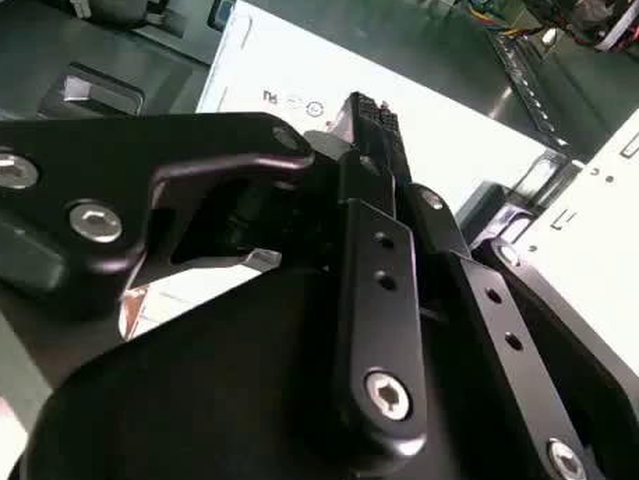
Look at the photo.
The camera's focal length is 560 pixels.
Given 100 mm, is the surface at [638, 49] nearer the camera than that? no
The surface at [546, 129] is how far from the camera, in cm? 22.9 cm
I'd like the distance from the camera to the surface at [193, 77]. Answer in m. 0.338 m
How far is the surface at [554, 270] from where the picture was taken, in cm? 46.2 cm
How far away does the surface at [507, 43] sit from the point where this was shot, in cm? 31.3 cm
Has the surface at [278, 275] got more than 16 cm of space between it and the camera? no
